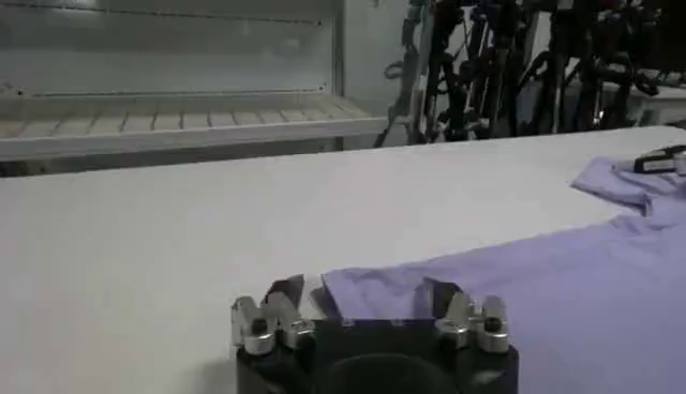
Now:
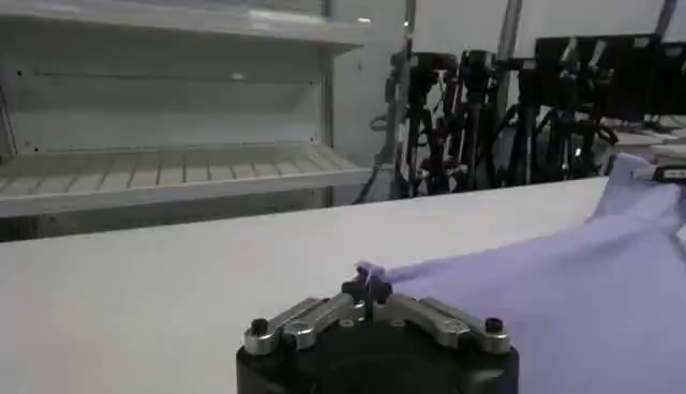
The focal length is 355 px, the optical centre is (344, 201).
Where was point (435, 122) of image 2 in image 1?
[457, 68]
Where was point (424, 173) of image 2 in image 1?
[443, 126]
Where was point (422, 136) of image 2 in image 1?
[442, 83]
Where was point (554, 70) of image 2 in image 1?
[592, 10]
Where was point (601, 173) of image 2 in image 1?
[634, 130]
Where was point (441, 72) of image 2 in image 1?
[467, 9]
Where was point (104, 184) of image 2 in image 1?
[94, 129]
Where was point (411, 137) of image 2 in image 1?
[429, 85]
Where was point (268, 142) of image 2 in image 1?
[273, 90]
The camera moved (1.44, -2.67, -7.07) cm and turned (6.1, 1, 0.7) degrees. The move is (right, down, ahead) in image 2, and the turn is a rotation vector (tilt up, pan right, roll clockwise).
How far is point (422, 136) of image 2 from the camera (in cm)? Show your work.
Match in image 1: (442, 83)
Lens distortion: small
Without the rotation = (442, 83) rotated by (-6.1, -1, -0.7) degrees = (431, 123)
Shift in y = 123 − 136 = -13 px
Pixels from centre = 123 − 201 = -78 px
Depth = (focal length × move down − pixels from centre × move ahead) ÷ shift = (355 × (-2.67) − (-78) × (-7.07)) ÷ (-13) = (-947.85 − 551.46) ÷ (-13) = -1499.31 ÷ (-13) = 115.3 cm
